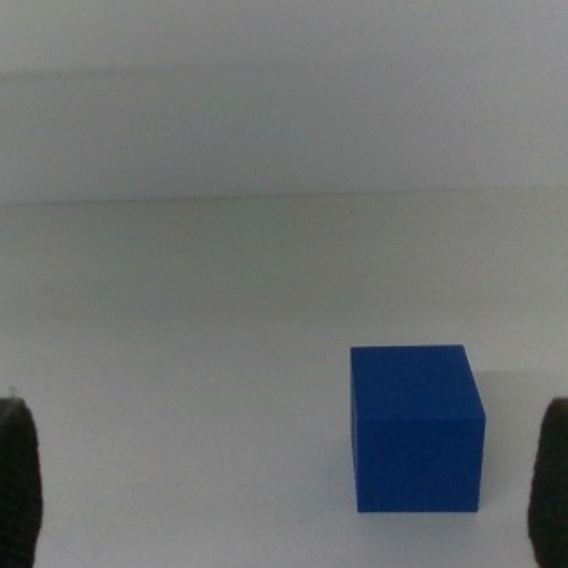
**Question:** What would you say the width of the blue cube is, in mm? Just the number.
**Answer:** 51

**Question:** depth from camera for the blue cube
(Unit: mm) Just the number.
**Answer:** 320

